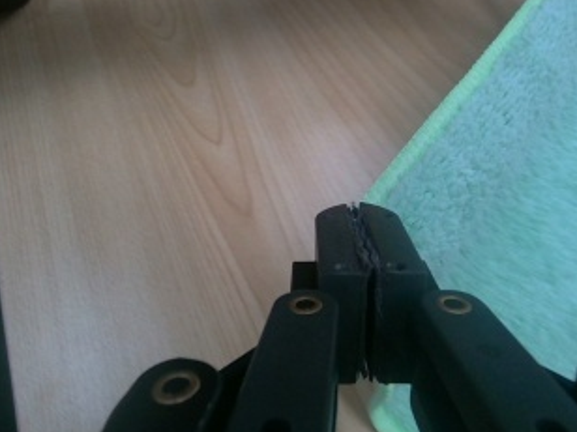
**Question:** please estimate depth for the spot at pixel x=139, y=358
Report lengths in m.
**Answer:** 0.15

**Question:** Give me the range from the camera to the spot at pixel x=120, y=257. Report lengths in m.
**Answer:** 0.17

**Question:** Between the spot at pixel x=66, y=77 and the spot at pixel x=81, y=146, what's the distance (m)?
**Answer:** 0.05

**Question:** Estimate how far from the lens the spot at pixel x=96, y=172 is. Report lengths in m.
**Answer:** 0.19

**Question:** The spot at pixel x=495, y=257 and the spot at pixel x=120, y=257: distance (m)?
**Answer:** 0.15

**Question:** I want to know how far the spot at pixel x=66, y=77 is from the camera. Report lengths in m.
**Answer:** 0.22

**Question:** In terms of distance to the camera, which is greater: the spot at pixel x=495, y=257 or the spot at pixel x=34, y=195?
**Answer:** spot at pixel x=34, y=195

